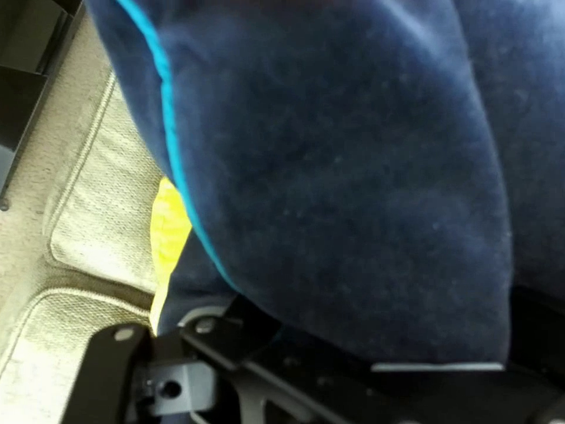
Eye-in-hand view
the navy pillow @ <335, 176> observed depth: 9 cm
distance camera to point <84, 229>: 46 cm
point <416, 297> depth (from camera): 9 cm
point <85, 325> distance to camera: 46 cm
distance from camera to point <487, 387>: 8 cm
